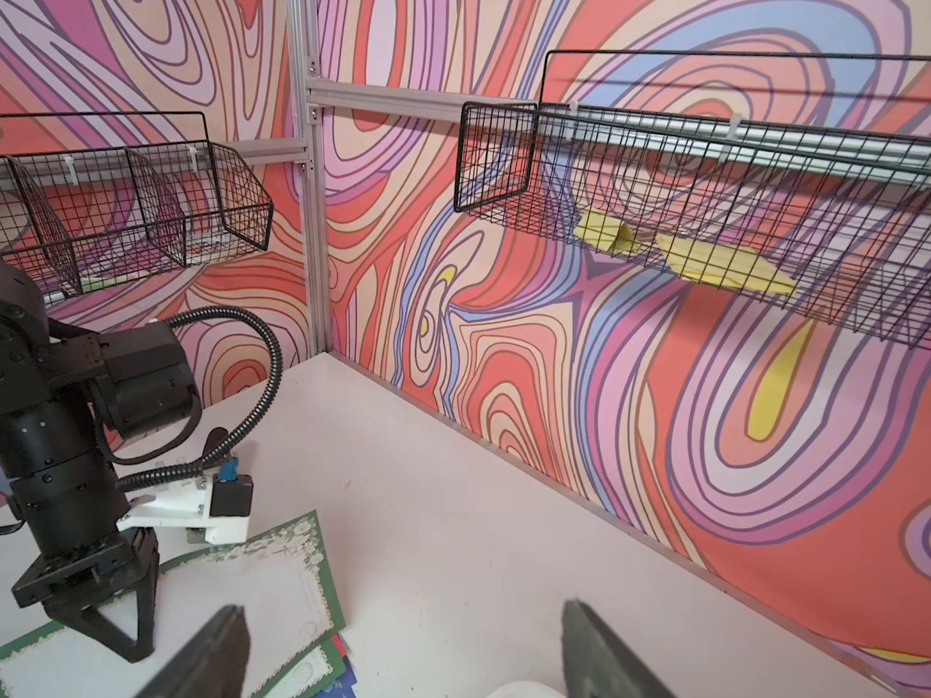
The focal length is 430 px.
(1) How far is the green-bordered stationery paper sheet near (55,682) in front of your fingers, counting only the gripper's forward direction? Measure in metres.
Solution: 0.121 m
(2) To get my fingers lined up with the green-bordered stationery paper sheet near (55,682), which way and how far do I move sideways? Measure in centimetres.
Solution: left: 25.5 cm
